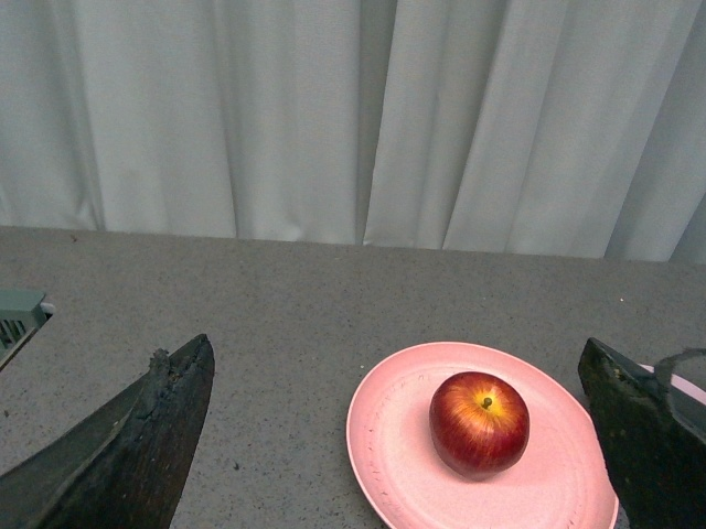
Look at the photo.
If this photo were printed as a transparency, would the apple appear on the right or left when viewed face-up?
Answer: Right
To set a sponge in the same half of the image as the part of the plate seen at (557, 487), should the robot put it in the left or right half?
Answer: Right
